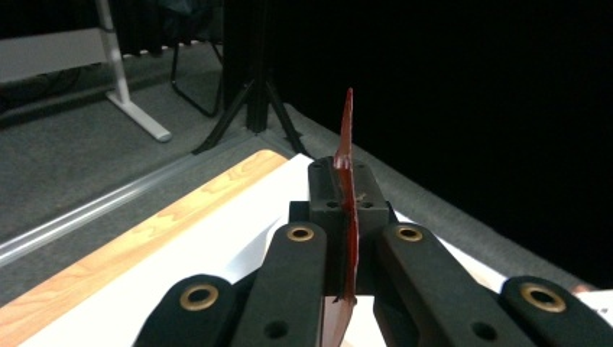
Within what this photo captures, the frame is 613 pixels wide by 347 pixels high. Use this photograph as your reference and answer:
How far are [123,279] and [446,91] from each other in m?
1.186

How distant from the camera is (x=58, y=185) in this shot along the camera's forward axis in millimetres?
1194

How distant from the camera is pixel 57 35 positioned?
1295mm

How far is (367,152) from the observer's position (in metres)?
1.555

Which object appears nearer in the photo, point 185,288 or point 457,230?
point 185,288

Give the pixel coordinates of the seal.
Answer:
(347, 145)

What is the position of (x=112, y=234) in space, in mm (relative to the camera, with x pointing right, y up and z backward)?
(-679, -213, -1088)

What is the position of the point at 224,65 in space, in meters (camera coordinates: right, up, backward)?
(-0.365, 0.481, -1.396)

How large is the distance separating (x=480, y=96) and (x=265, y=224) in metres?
1.006

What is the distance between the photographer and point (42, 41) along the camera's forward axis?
127.0cm

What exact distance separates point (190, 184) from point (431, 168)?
1.043 meters

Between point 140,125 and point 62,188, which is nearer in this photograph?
point 62,188

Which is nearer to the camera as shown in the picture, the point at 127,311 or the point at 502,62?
the point at 127,311

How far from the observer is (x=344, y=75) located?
1.427 m

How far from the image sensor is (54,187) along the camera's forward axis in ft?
3.894

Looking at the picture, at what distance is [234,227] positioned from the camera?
0.446 meters

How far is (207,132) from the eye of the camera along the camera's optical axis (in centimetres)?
160.2

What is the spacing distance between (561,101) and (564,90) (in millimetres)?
37
